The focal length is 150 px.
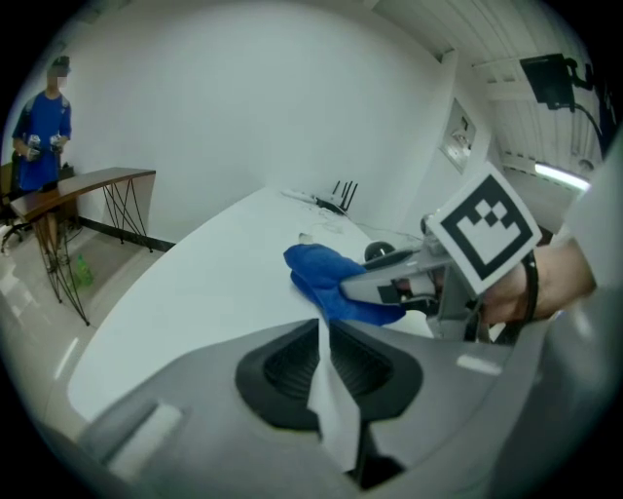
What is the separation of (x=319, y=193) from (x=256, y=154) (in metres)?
0.52

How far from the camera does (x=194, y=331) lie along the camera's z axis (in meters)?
0.11

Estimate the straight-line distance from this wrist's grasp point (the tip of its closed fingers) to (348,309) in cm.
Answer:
5.9

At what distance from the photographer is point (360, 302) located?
15.8 centimetres

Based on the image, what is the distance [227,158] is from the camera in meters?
0.80

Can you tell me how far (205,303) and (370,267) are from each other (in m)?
0.21

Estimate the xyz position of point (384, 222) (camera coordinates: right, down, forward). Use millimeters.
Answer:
(594, -218, 1216)

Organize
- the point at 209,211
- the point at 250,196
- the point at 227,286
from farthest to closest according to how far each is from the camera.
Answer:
the point at 209,211
the point at 250,196
the point at 227,286

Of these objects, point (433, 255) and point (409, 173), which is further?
point (409, 173)

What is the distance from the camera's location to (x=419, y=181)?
92.5 centimetres

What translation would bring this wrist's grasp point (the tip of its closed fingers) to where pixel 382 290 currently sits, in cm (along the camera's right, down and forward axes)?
(5.2, -1.4, 1.5)

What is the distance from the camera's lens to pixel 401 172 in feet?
3.44

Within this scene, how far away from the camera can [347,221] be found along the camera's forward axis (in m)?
0.80

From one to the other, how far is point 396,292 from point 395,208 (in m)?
1.23

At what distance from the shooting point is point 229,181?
875 mm

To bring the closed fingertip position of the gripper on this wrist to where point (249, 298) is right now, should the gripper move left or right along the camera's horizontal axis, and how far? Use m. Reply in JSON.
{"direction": "left", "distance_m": 0.098}

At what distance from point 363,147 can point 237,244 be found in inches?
43.14

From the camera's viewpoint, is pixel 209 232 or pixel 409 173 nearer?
pixel 209 232

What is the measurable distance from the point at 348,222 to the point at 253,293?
679 mm

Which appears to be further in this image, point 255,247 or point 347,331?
point 255,247

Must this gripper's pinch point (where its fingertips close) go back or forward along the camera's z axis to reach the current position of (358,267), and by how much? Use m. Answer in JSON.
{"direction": "forward", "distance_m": 0.065}

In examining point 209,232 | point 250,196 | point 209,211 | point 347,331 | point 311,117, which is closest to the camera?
point 347,331

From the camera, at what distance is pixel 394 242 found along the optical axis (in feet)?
3.74

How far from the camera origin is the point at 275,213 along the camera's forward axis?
1.704 ft

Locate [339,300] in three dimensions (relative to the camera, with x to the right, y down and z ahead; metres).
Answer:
(0.027, 0.063, 0.167)

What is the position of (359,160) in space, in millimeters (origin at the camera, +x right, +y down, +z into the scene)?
(319, -645, 969)

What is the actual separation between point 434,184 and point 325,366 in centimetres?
139.4
